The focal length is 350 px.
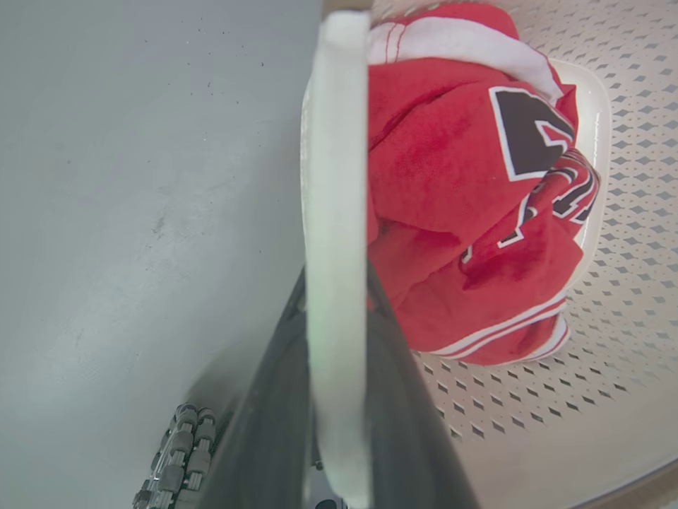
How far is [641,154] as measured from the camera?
0.274 meters

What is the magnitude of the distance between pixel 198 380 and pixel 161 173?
0.842ft

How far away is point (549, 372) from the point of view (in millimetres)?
253

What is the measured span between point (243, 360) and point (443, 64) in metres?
0.402

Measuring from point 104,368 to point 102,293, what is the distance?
9.5 cm

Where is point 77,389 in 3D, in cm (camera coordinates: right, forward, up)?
(-31.3, 41.2, -16.2)

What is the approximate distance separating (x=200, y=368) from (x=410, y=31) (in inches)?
16.73

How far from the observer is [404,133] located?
0.173m

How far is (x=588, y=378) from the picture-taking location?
249 mm

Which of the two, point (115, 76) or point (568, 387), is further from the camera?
point (115, 76)

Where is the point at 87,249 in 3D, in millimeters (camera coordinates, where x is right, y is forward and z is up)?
(-280, 384, 5)

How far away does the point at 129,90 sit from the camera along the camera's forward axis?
1.228 ft

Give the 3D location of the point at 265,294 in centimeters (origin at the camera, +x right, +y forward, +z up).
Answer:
(-9.2, 43.5, -5.0)

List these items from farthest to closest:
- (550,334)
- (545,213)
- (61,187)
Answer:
1. (61,187)
2. (550,334)
3. (545,213)

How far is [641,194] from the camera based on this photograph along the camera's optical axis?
0.277 metres

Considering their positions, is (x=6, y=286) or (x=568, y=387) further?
(x=6, y=286)

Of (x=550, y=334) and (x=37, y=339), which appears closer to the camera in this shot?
(x=550, y=334)

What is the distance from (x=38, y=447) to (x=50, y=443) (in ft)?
0.052

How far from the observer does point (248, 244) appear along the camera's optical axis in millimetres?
417

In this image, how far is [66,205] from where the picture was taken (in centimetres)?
37.4

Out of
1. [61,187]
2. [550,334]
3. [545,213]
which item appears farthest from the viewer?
[61,187]

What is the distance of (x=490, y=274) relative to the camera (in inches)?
7.32

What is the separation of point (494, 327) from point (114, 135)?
1.371ft
